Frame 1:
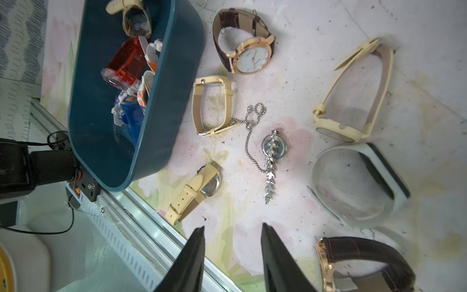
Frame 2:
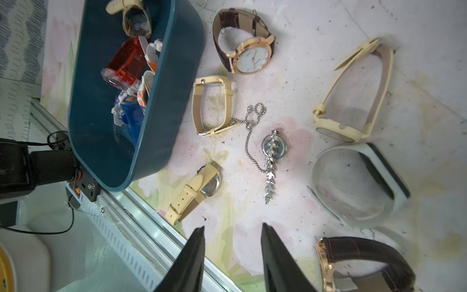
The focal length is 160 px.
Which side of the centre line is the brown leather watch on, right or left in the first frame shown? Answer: right
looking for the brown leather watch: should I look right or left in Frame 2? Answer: right
